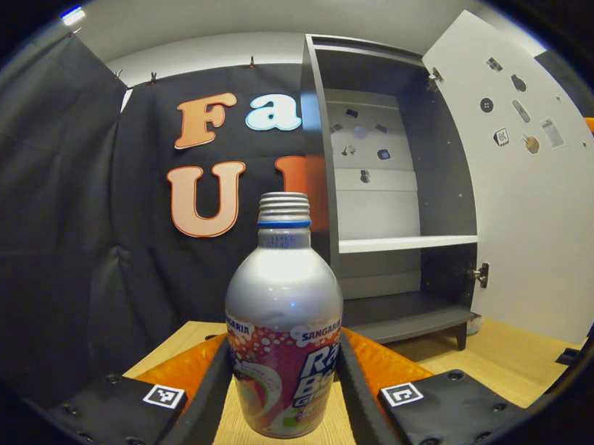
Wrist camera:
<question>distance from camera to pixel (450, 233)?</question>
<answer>53.1 centimeters</answer>
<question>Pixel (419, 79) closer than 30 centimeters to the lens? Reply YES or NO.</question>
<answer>NO</answer>
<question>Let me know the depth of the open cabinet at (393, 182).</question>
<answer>69.3 centimeters</answer>
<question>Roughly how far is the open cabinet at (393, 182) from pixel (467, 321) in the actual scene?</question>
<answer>51.8 centimeters</answer>
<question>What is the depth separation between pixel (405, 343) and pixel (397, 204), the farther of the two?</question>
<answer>15.7 centimeters</answer>
